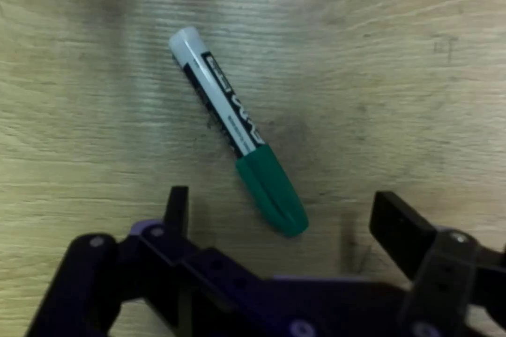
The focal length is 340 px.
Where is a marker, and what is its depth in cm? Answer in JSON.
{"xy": [261, 171], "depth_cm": 18.0}
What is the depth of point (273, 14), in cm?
19.9
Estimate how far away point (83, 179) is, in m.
0.205
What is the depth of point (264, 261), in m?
0.202
